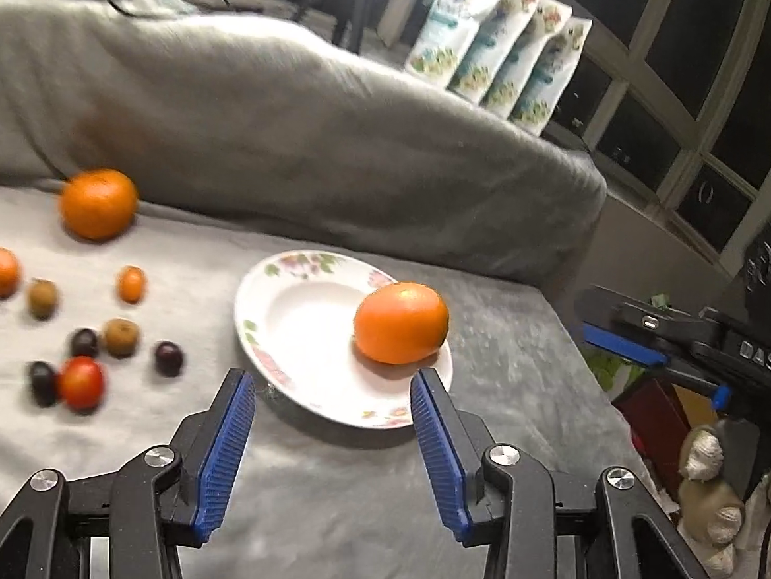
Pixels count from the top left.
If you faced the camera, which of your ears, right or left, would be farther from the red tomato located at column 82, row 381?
left
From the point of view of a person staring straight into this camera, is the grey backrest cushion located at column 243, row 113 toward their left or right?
right
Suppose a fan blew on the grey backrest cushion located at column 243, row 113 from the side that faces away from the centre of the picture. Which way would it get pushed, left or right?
right
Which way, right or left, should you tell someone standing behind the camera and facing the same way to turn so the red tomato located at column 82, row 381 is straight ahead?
left
